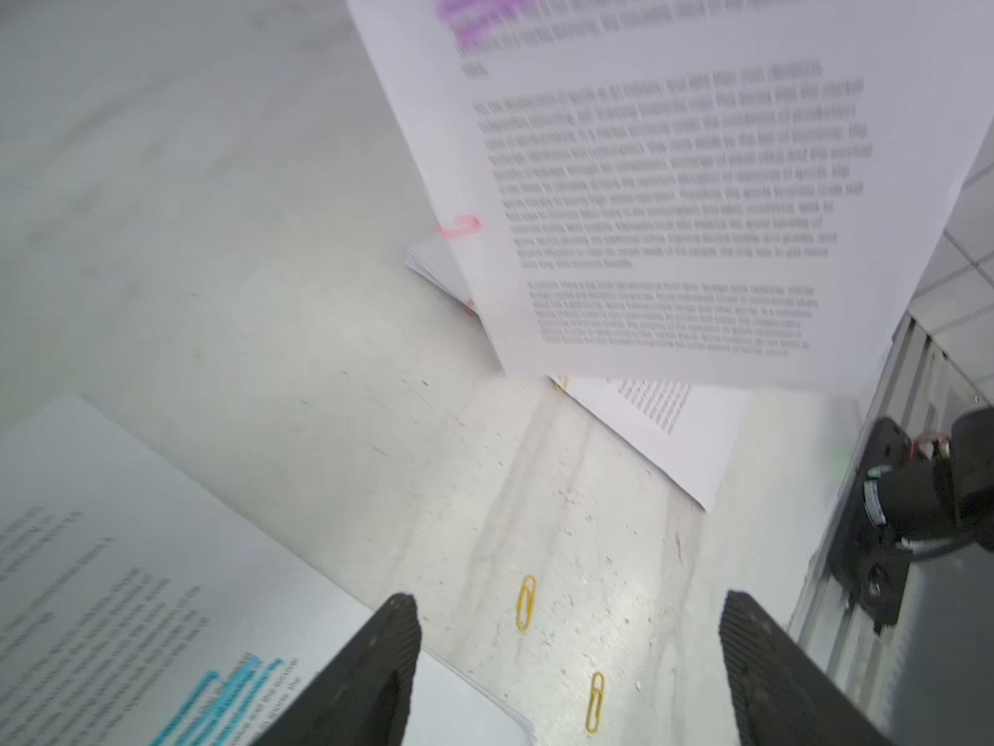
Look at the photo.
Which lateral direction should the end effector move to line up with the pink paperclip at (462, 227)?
left
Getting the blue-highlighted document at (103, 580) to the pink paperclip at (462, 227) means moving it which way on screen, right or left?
right
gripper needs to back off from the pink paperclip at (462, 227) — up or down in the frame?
down
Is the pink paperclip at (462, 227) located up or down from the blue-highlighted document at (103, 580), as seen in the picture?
up
